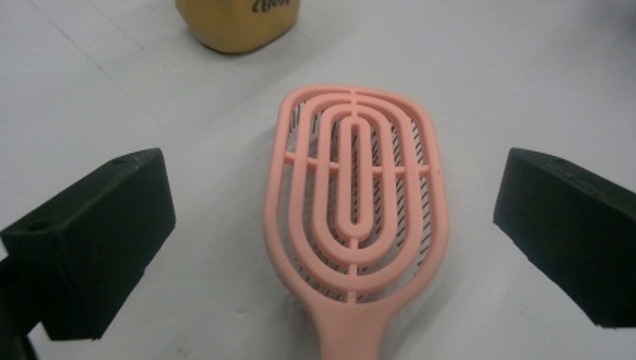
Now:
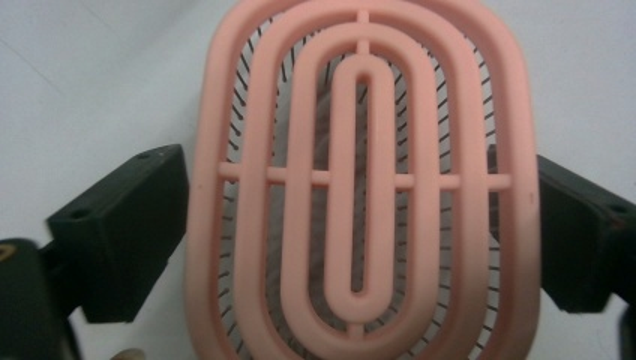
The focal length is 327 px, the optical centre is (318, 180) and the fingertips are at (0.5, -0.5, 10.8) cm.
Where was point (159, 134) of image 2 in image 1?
[228, 160]
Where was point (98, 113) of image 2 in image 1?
[190, 145]
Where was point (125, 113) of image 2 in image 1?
[207, 146]
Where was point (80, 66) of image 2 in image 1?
[182, 119]
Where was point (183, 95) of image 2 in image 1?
[245, 140]
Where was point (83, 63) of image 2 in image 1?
[184, 118]
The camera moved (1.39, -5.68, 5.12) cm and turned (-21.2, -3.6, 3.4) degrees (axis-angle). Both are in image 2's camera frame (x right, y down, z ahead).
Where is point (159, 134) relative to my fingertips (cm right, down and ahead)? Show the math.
In image 1: (228, 160)
Lens distortion: small
With the camera's turn undone = (228, 160) rotated by (21.2, 3.6, -3.4) degrees = (238, 37)
Disparity in y = 37 - 134 = -97 px
Pixels from centre = 37 - 180 = -143 px
Depth = (focal length · move down - pixels from centre · move ahead) / disparity = (327 · (-5.68) - (-143) · 5.12) / (-97) = (-1857.36 - (-732.16)) / (-97) = -1125.2 / (-97) = 11.6 cm
Right of the camera = (x - centre x) · depth / focal length = (159 - 318) · 11.6 / 327 = -5.6 cm
Down from the camera = (y - centre y) · depth / focal length = (134 - 180) · 11.6 / 327 = -1.6 cm
From the fingertips = (right, down, depth) - fingertips = (-5.6, -1.6, 11.6) - (0.5, -0.5, 10.8) = (-6.1, -1.1, 0.8) cm
Between the fingers? no
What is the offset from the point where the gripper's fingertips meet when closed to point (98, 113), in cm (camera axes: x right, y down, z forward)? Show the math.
In image 1: (190, 145)
Lens distortion: small
With the camera's turn undone = (190, 145) rotated by (21.2, 3.6, -3.4) degrees = (195, 22)
Disparity in x = 195 - 98 = 97 px
Pixels from centre = 195 - 318 = -123 px
Depth = (focal length · move right - pixels from centre · move ahead) / disparity = (327 · 1.39 - (-123) · 5.12) / 97 = (454.53 - (-629.76)) / 97 = 1084.29 / 97 = 11.2 cm
Right of the camera = (x - centre x) · depth / focal length = (98 - 318) · 11.2 / 327 = -7.5 cm
Down from the camera = (y - centre y) · depth / focal length = (113 - 180) · 11.2 / 327 = -2.3 cm
From the fingertips = (right, down, depth) - fingertips = (-7.5, -2.3, 11.2) - (0.5, -0.5, 10.8) = (-8.0, -1.8, 0.4) cm
Between the fingers? no
